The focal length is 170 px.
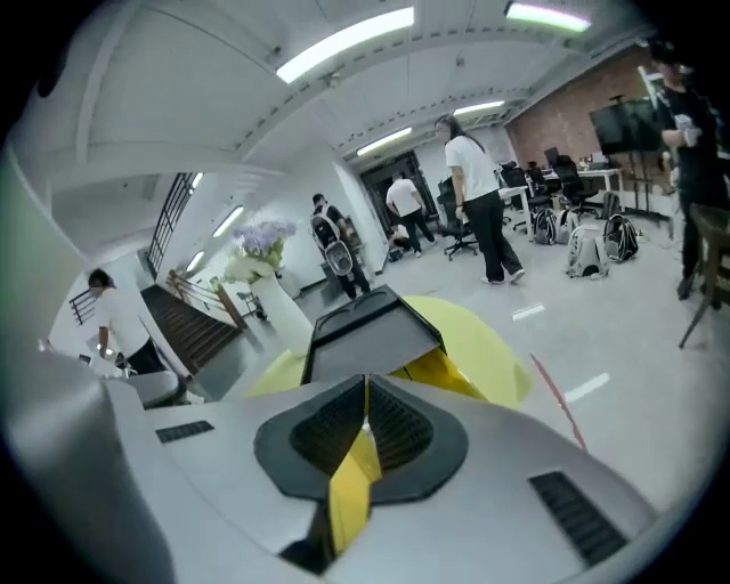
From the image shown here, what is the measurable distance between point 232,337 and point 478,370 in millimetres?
4671

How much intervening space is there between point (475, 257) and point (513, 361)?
105.78 inches

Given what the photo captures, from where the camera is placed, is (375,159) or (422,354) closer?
(422,354)

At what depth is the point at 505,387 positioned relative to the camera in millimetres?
163

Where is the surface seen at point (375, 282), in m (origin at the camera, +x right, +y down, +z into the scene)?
(0.190, -0.204, 3.392)

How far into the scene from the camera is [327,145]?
3.067 metres

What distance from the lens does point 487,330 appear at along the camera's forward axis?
10.07 inches

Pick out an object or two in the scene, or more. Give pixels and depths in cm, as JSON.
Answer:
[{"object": "container", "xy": [372, 338], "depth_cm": 27.9}]

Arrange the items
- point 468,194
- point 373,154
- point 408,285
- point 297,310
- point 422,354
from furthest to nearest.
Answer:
point 373,154
point 408,285
point 468,194
point 297,310
point 422,354

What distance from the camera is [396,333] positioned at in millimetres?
263

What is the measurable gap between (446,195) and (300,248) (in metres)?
3.202

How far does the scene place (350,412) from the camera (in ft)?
0.303

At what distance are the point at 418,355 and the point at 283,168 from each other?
4.476m

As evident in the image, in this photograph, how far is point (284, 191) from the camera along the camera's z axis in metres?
3.349

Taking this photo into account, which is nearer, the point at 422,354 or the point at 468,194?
the point at 422,354

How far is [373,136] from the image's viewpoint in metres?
3.171

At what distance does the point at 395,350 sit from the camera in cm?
23.0

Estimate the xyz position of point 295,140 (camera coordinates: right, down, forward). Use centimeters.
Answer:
(-131.7, -285.4, 250.4)
